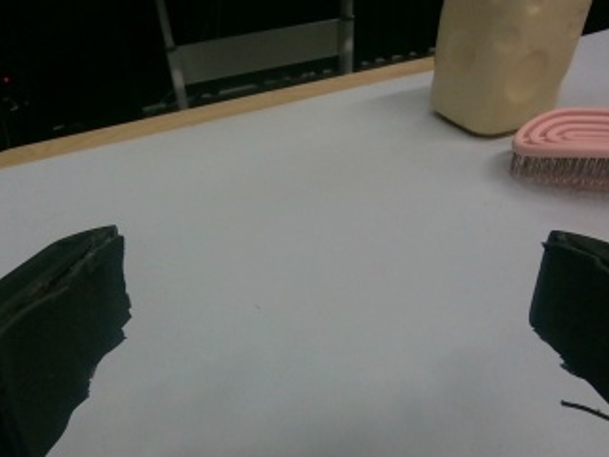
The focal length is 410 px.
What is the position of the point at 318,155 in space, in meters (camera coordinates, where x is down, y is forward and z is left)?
(-0.059, 0.334, -0.011)

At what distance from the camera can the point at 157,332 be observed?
0.198 m

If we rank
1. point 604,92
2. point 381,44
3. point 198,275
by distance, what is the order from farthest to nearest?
point 381,44, point 604,92, point 198,275

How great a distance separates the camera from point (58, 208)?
0.286 meters

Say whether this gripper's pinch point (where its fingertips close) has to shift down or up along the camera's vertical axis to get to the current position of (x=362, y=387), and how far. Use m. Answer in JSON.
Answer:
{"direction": "down", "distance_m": 0.059}

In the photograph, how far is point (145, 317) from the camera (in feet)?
0.674

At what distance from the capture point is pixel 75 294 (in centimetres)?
6.8

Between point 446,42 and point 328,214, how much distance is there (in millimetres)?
186

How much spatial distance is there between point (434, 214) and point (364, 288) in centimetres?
8.1

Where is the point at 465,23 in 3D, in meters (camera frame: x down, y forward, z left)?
(-0.154, 0.313, -0.121)

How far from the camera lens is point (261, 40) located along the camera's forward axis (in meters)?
1.624

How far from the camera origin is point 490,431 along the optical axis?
15.7 centimetres

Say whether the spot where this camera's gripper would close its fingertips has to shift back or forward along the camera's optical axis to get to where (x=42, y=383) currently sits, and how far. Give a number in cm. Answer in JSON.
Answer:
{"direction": "back", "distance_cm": 5.3}

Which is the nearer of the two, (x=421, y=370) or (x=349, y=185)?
(x=421, y=370)

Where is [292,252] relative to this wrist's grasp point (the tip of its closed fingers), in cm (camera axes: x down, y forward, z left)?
(0.7, 12.8, 1.3)

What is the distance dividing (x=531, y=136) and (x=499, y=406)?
196 millimetres

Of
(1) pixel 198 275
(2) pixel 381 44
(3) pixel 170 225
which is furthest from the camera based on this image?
(2) pixel 381 44

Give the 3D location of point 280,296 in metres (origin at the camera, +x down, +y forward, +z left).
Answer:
(0.035, 0.214, 0.013)

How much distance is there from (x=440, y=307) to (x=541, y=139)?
0.153 meters

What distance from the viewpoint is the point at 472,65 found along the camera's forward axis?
319mm

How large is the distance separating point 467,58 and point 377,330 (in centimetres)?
23.7

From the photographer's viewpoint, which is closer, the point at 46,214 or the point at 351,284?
the point at 351,284

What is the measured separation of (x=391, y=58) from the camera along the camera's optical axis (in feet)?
7.755

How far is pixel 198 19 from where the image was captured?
1.581 m

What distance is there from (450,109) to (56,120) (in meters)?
1.677

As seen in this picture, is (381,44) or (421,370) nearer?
(421,370)

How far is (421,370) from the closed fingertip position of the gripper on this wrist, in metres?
0.096
